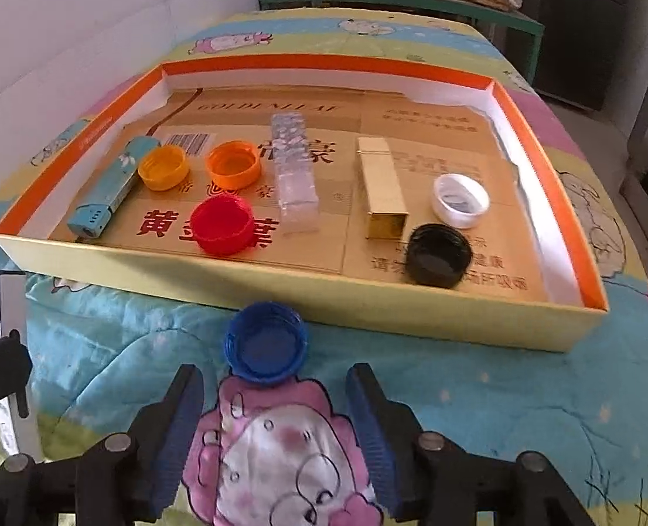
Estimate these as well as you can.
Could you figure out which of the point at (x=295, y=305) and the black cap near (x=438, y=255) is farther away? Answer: the black cap near (x=438, y=255)
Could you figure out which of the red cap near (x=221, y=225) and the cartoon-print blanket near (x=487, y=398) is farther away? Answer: the red cap
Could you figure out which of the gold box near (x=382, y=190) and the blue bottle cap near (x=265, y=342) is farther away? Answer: the gold box
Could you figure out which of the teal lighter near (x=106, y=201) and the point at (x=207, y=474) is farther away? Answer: the teal lighter near (x=106, y=201)
